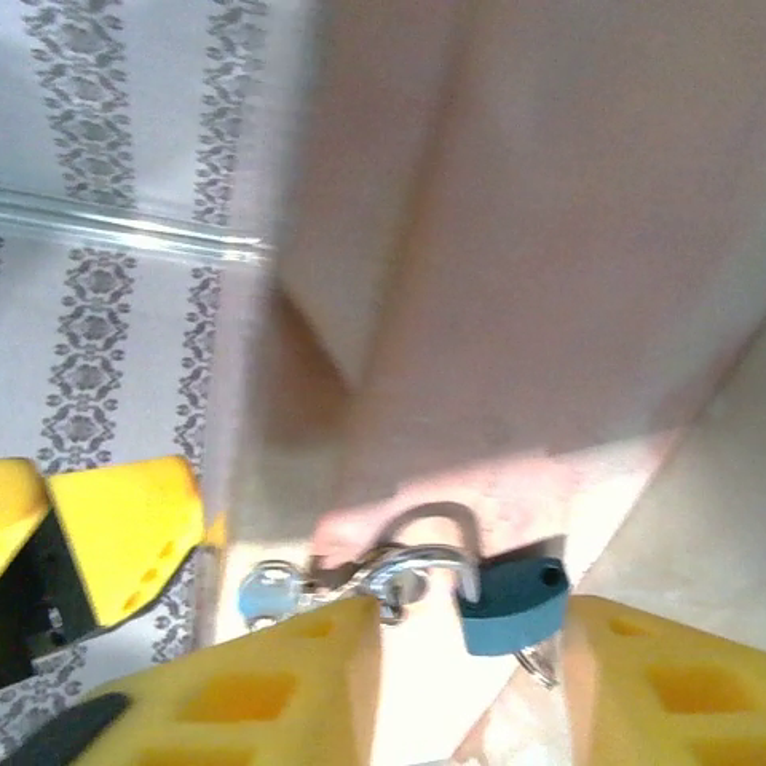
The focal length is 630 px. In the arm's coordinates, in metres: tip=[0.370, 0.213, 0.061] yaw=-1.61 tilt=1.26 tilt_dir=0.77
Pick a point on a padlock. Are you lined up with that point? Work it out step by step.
Padlock: pixel (517, 613)
Where the gripper would land, going straight down: (734, 612)
Gap right in the picture ≈ -0.022 m
Gap up in the picture ≈ 0.000 m
Picture right, in the arm's axes = (cos(yaw), sin(yaw)) = (cos(-1.61), sin(-1.61)) = (-0.039, -0.999)
Picture up, in the arm's axes = (-sin(yaw), cos(yaw)) = (0.999, -0.039)
Move = gap right × picture right + gap up × picture up = -0.022 × (-0.039, -0.999) + 0.000 × (0.999, -0.039) = (0.001, 0.022) m
New position = tip + move = (0.370, 0.213) + (0.001, 0.022) = (0.371, 0.235) m
Length of the move = √(0.001² + 0.022²) = 0.022 m
Lined up (within 0.02 m)? 0.022 ≥ 0.02, so no
